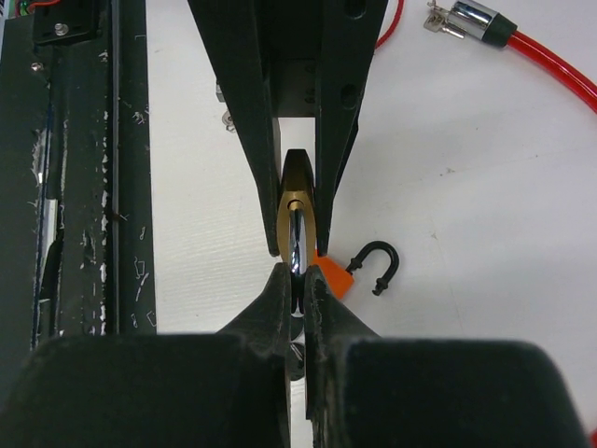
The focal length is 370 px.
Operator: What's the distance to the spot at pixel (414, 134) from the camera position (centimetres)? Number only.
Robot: 32.6
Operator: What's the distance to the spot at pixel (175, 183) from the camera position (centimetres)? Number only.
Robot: 33.5
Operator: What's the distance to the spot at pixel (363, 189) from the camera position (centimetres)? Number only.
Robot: 31.5
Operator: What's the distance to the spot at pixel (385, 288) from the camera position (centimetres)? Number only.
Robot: 28.3
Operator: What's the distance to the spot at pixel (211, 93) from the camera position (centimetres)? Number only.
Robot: 36.1
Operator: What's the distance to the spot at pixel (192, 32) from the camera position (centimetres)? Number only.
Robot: 38.7
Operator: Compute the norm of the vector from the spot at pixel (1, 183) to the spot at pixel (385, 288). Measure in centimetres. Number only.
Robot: 37.0
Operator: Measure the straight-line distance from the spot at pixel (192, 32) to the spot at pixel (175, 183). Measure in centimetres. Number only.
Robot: 17.6
